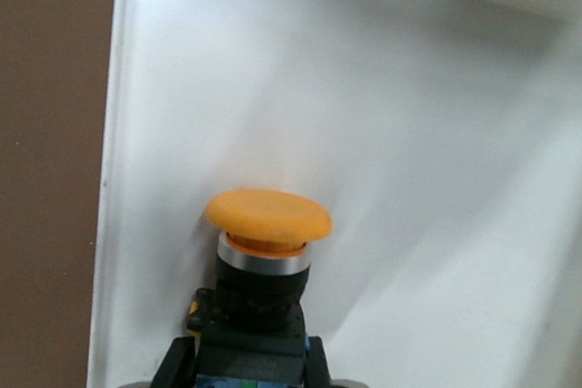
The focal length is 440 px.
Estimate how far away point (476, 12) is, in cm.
14.5
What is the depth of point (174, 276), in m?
0.159
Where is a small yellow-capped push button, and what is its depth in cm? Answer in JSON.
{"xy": [266, 220], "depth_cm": 13.2}
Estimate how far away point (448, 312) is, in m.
0.181
